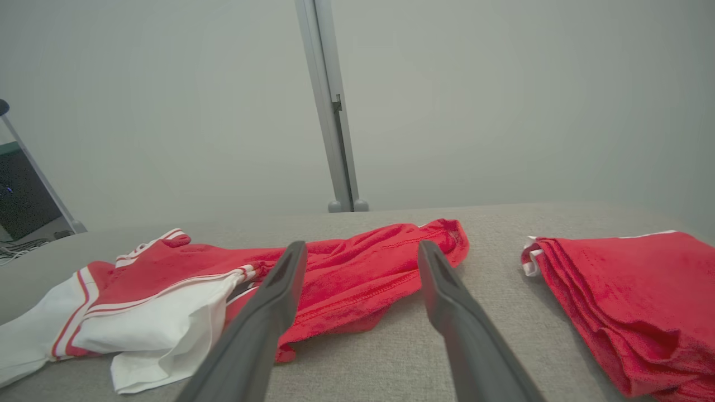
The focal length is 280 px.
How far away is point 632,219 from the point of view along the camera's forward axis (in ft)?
1.001

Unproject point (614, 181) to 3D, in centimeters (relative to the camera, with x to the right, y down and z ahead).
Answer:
(57.7, -9.8, 60.4)

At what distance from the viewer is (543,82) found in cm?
53.3

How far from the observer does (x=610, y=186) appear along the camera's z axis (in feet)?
2.004

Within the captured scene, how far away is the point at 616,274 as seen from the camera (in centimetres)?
17.8

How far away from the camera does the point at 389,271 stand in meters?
0.224

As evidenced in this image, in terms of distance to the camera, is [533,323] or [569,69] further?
[569,69]

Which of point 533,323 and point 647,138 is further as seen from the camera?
point 647,138

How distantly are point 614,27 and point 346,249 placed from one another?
25.12 inches

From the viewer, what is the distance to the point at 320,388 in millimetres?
176

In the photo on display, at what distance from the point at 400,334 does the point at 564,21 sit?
0.628 metres

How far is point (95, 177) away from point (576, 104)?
4.157ft

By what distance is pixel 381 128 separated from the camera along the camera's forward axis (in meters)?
0.633

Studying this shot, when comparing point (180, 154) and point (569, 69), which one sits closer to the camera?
point (569, 69)

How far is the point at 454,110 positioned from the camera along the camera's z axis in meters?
0.588

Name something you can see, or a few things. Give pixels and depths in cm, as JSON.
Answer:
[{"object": "garment", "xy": [347, 273], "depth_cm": 21.9}, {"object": "folded cloth", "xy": [625, 301], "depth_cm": 16.4}]

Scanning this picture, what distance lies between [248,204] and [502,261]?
2.306 feet

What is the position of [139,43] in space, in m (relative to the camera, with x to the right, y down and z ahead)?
(-0.496, -0.412, 0.603)
